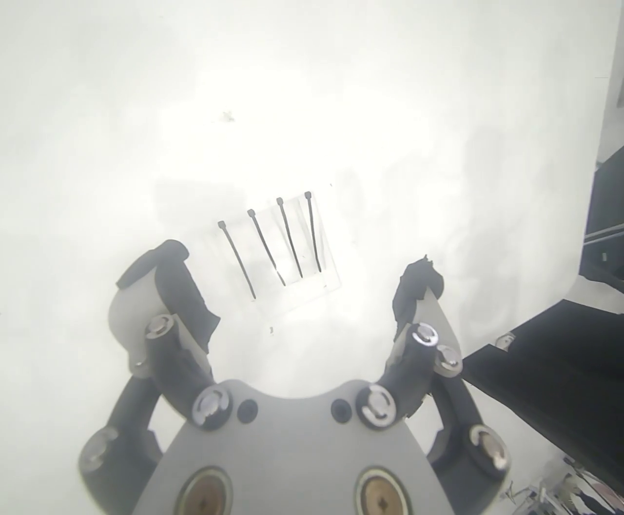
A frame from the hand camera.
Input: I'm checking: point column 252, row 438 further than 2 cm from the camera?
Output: Yes.
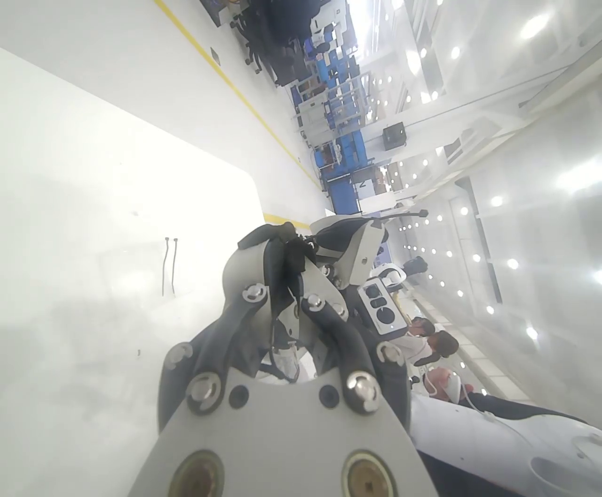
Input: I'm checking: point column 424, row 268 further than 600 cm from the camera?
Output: No.
